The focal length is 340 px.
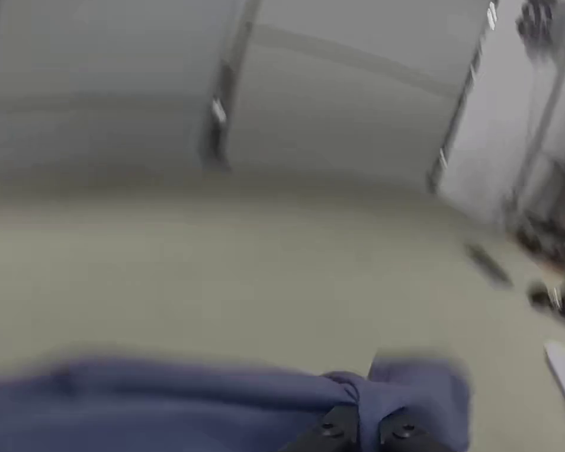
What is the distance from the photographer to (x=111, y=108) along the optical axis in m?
1.157

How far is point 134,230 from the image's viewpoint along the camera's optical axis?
0.566 meters

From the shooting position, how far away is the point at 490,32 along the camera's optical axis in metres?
1.973

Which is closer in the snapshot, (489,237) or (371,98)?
(489,237)

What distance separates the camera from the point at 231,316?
413 mm

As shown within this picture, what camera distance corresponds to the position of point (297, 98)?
53.31 inches

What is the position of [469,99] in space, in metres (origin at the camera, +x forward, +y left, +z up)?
(2.193, -1.366, 1.022)

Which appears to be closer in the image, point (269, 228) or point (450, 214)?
point (269, 228)

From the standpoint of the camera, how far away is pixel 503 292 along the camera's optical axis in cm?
56.8

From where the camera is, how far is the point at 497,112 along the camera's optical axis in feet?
6.424

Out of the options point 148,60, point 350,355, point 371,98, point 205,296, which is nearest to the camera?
point 350,355

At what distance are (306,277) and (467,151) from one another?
2.259 meters

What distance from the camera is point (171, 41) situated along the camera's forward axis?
3.667ft

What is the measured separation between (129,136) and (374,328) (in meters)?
1.186

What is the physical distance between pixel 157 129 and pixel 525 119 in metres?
2.129

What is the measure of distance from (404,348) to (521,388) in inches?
7.13

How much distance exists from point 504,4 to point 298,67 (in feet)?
6.340

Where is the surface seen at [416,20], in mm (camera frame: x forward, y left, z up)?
(1314, -553, 986)

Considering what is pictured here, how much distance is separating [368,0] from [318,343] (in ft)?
4.646

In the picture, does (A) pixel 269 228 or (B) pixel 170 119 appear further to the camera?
(B) pixel 170 119

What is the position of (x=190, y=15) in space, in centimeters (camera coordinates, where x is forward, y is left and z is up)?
(109.1, 38.2, 76.9)

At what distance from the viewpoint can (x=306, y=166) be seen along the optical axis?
1516 mm

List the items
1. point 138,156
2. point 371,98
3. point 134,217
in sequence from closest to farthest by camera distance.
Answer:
point 134,217 < point 138,156 < point 371,98
